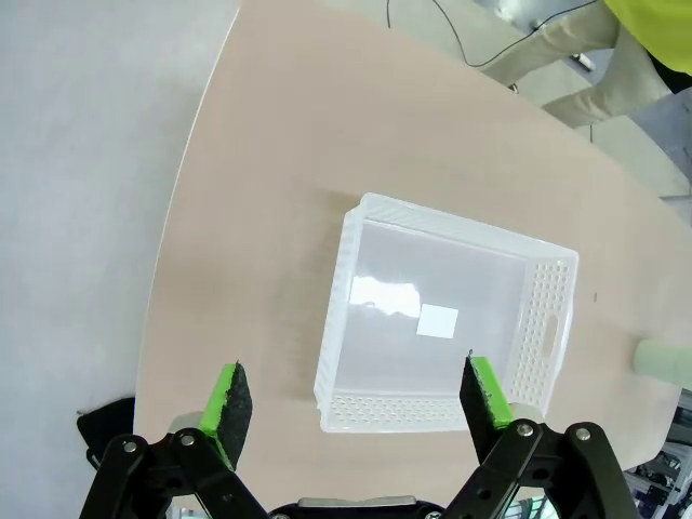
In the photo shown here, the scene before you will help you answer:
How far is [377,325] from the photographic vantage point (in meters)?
0.417

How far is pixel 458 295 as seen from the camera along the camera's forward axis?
447 mm

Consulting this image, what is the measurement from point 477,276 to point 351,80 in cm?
26.8

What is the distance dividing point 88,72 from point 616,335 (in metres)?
1.459

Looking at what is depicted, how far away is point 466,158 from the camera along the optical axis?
0.441 m

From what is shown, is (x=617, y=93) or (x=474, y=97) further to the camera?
(x=617, y=93)

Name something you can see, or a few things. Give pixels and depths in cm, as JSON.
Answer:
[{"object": "basket", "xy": [534, 289], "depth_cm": 46.8}]

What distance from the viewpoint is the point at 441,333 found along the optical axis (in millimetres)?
443

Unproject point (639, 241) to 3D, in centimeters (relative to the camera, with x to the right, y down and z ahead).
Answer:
(53.6, -4.3, 57.3)

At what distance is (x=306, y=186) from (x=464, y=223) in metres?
0.160

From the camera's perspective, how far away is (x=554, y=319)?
0.432 metres

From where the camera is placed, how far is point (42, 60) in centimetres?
82.6

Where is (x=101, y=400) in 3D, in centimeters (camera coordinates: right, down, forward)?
(-72.2, 40.0, 95.2)

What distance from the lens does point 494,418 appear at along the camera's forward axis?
0.108 meters

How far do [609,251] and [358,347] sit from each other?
1.476 ft

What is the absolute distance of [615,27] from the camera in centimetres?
69.8

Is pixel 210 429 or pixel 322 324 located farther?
pixel 322 324

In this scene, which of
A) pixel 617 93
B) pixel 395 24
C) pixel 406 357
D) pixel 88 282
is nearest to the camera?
pixel 406 357
